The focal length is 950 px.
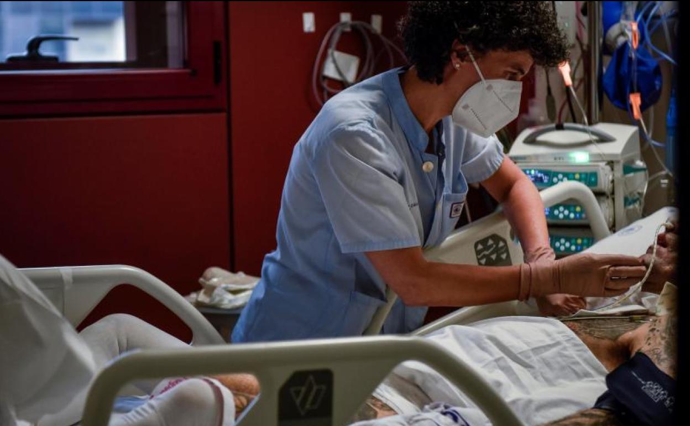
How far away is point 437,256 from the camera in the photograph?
7.36 feet

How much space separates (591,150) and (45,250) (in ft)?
6.68

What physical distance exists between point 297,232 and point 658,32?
2246 mm

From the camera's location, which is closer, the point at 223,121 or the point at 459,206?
the point at 459,206

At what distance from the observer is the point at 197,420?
4.89 ft

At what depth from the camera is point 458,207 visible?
87.8 inches

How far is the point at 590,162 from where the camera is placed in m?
2.97

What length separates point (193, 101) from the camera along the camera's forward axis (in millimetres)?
3736

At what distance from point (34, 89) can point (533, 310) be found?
2.13 metres

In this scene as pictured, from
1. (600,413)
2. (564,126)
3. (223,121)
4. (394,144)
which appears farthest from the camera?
(223,121)

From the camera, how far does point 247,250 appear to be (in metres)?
3.88

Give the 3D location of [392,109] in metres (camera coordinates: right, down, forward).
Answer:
(0.10, -0.23, 2.08)

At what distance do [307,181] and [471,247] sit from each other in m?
0.54

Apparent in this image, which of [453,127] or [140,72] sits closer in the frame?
[453,127]

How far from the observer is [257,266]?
390 centimetres

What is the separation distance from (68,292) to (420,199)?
2.60ft

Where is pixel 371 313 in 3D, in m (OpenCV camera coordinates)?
(0.06, 0.22, 2.08)

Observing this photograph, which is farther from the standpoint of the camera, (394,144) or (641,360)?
(394,144)

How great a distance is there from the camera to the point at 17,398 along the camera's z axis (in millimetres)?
1436

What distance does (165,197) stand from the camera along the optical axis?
3732 mm

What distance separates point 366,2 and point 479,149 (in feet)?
5.83

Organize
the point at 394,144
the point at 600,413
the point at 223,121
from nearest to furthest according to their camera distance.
the point at 600,413
the point at 394,144
the point at 223,121

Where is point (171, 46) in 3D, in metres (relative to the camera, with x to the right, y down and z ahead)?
(-0.71, -0.67, 3.85)
